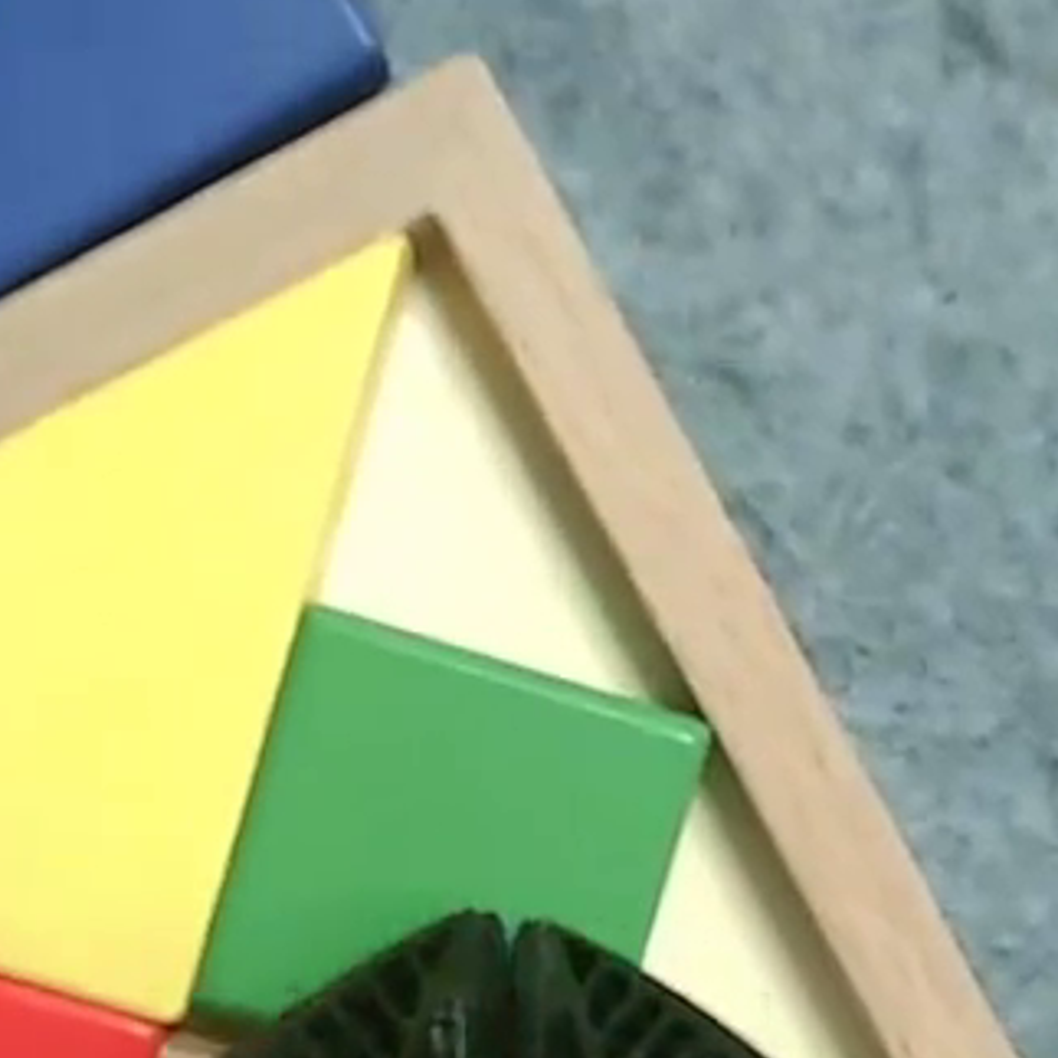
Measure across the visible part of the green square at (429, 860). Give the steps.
Actual size ≈ 3.5 cm
Edges: (248, 806), (650, 926)
Size in the image = √((650 - 248)² + (926 - 806)²) = 420 px
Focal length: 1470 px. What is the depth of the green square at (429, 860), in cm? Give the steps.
Distance = focal length · actual size / size in the image = 1470 · 3.5 / 420 = 12.2 cm
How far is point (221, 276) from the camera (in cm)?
12.0
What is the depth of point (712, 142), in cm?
13.1
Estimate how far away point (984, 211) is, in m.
0.13
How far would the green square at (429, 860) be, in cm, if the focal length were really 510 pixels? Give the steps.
Distance = focal length · actual size / size in the image = 510 · 3.5 / 420 = 4.2 cm
